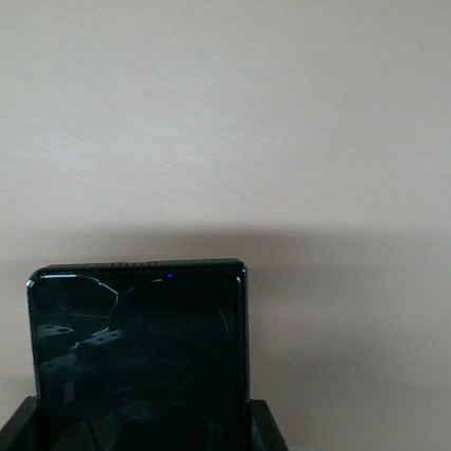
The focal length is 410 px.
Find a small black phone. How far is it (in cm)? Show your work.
Pixel: (141, 344)
Endpoints: (37, 389), (248, 383)
Apparent span = √((248 - 37)² + (389 - 383)²) = 211 px
True span ≈ 6.9 cm
Distance from the camera = focal length · true span / apparent span = 410 · 6.9 / 211 = 13.4 cm
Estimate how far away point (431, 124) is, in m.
0.169
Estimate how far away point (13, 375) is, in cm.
19.4
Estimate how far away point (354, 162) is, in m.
0.173
